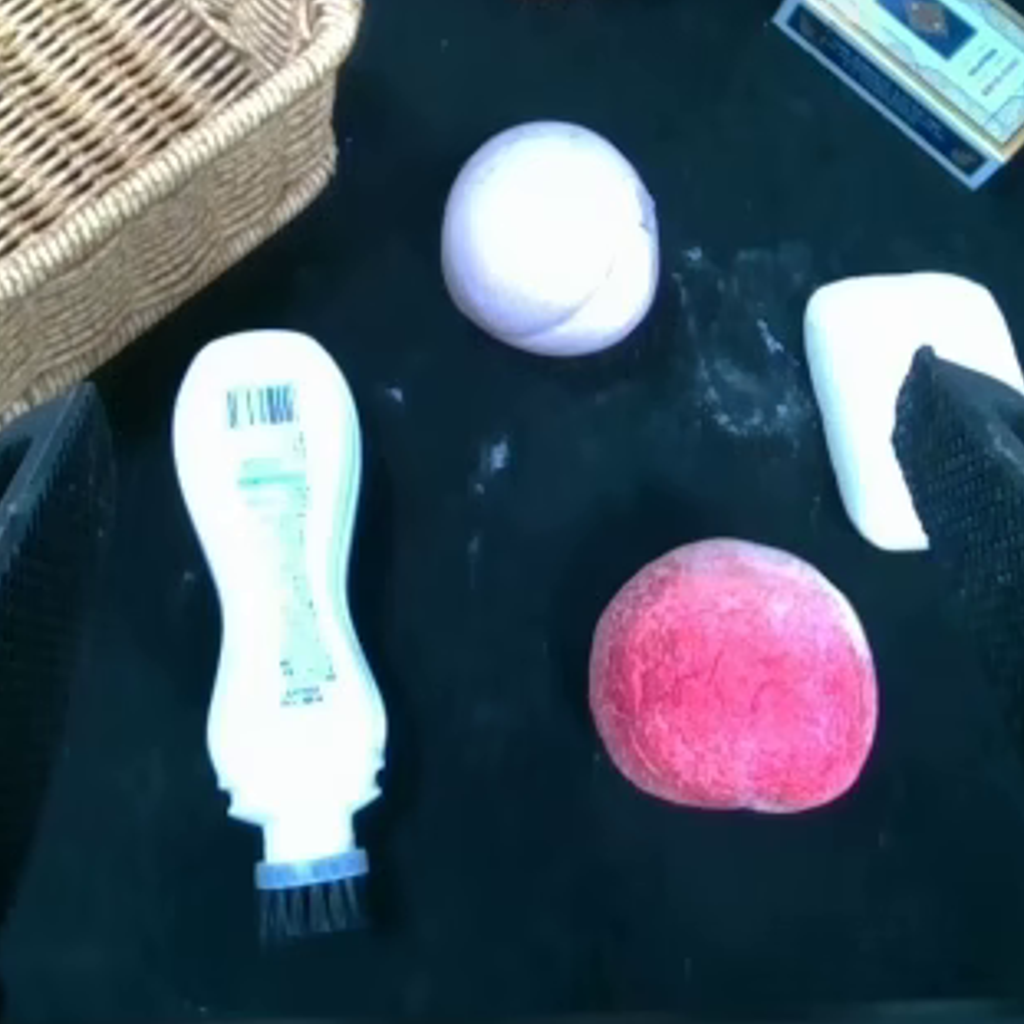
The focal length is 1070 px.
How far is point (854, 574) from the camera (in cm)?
31.9
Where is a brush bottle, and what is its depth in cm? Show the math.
Location: (281, 610)
Edge pixels: (252, 330), (319, 883)
Span in pixels = sqrt((319 - 252)^2 + (883 - 330)^2) = 557 px
Real span: about 13.7 cm
Distance = focal length * real span / span in pixels = 1070 * 13.7 / 557 = 26.3 cm
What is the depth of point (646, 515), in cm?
31.7
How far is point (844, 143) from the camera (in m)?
0.378
